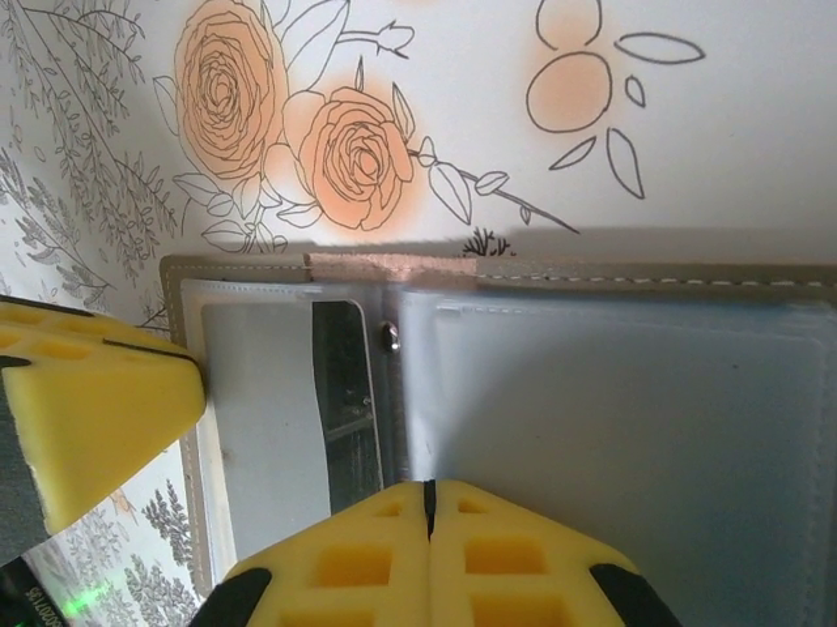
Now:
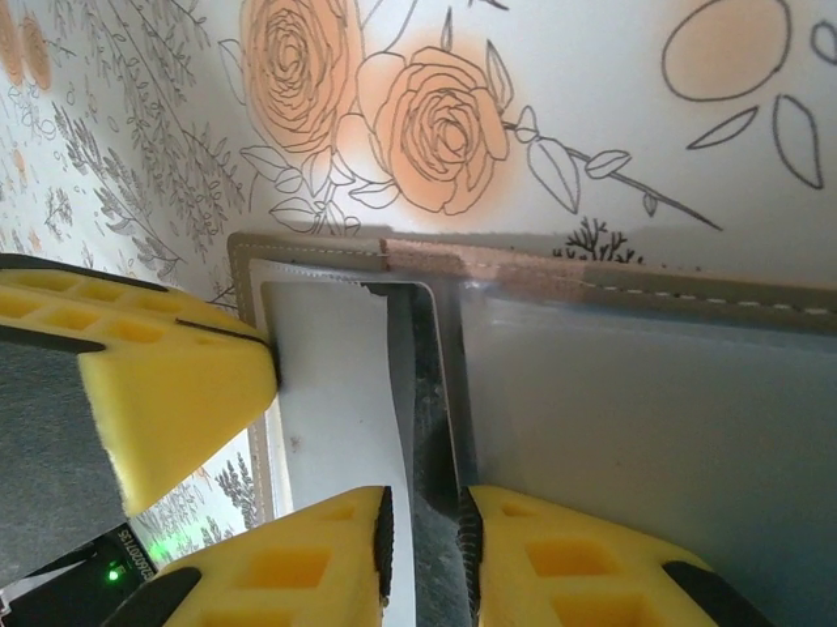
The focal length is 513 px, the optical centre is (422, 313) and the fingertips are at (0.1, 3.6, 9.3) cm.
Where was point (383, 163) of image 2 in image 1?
[307, 187]
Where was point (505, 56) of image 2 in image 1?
[407, 96]
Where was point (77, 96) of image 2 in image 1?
[2, 126]
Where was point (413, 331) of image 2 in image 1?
[324, 340]
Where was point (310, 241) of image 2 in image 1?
[240, 259]
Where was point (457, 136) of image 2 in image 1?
[370, 162]
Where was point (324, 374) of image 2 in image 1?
[254, 387]
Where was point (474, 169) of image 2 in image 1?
[385, 189]
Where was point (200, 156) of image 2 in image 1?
[132, 183]
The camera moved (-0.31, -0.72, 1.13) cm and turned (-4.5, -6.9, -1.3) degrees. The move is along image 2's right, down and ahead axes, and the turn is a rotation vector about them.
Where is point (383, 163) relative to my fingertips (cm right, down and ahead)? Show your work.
In image 1: (307, 187)
Lens distortion: small
With the camera's turn undone = (307, 187) rotated by (4.5, 6.9, 1.3) degrees = (372, 144)
Parallax in y = 144 - 163 = -19 px
Pixels from centre = 144 - 313 = -169 px
Depth = (focal length · move down - pixels from centre · move ahead) / parallax = (513 · (-0.72) - (-169) · 1.13) / (-19) = (-369.36 - (-190.97)) / (-19) = -178.39 / (-19) = 9.4 cm
Right of the camera = (x - centre x) · depth / focal length = (383 - 422) · 9.4 / 513 = -0.7 cm
Down from the camera = (y - centre y) · depth / focal length = (163 - 313) · 9.4 / 513 = -2.7 cm
Offset = (right, down, depth) - fingertips = (-0.7, -2.7, 9.4) - (0.1, 3.6, 9.3) = (-0.8, -6.3, 0.1) cm
Between the fingers? no
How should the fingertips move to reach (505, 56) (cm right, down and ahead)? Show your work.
In image 1: (407, 96)
Lens distortion: small
With the camera's turn undone = (407, 96) rotated by (4.5, 6.9, 1.3) degrees = (475, 46)
Parallax in x = 475 - 505 = -30 px
Pixels from centre = 475 - 422 = 53 px
Depth = (focal length · move right - pixels from centre · move ahead) / parallax = (513 · (-0.31) - 53 · 1.13) / (-30) = (-159.03 - 59.89) / (-30) = -218.92 / (-30) = 7.3 cm
Right of the camera = (x - centre x) · depth / focal length = (505 - 422) · 7.3 / 513 = 1.2 cm
Down from the camera = (y - centre y) · depth / focal length = (56 - 313) · 7.3 / 513 = -3.7 cm
Offset = (right, down, depth) - fingertips = (1.2, -3.7, 7.3) - (0.1, 3.6, 9.3) = (1.1, -7.3, -2.0) cm
Between the fingers? no
